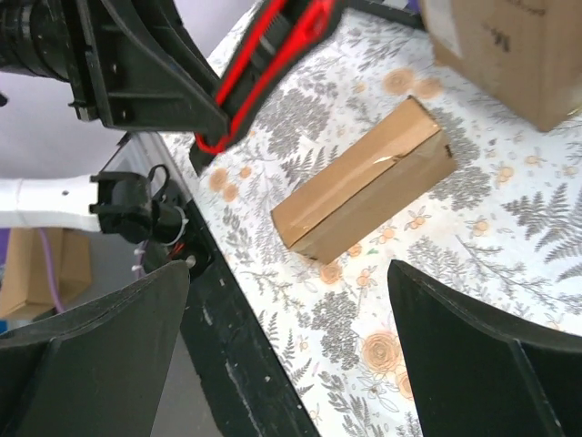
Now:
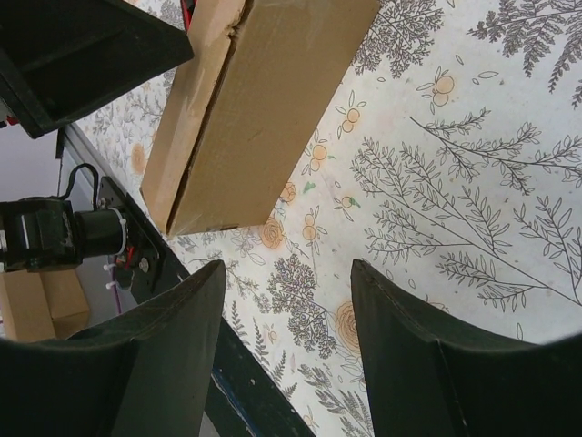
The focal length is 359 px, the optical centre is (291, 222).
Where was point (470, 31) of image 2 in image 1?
[503, 205]
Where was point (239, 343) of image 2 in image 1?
[266, 346]
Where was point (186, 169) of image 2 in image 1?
[327, 216]
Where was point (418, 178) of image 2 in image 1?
[451, 271]
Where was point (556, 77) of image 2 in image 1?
[540, 246]
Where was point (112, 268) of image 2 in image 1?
[141, 254]
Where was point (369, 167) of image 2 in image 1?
[421, 254]
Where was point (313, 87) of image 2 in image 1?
[405, 196]
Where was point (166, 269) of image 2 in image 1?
[209, 272]
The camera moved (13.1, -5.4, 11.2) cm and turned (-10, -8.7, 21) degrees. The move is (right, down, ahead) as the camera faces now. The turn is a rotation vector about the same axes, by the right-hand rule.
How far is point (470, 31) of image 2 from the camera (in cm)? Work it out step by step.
Same point in image 1: (503, 205)
Lens distortion: small
With the camera's turn undone = (503, 205) rotated by (10, 8.7, -21) degrees = (559, 38)
Shift in x = 559 − 470 = 89 px
Pixels from centre = 559 − 291 = 268 px
Depth = (focal length × move right − pixels from centre × move ahead) ÷ shift = (359 × 13.1 − 268 × 11.2) ÷ 89 = (4702.9 − 3001.6) ÷ 89 = 1701.3 ÷ 89 = 19.1 cm
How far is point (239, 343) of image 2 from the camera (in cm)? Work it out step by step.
Same point in image 1: (266, 346)
Lens distortion: small
With the camera's turn undone = (266, 346) rotated by (10, 8.7, -21) degrees = (353, 272)
Shift in x = 353 − 239 = 114 px
Pixels from centre = 353 − 291 = 62 px
Depth = (focal length × move right − pixels from centre × move ahead) ÷ shift = (359 × 13.1 − 62 × 11.2) ÷ 114 = (4702.9 − 694.4) ÷ 114 = 4008.5 ÷ 114 = 35.2 cm
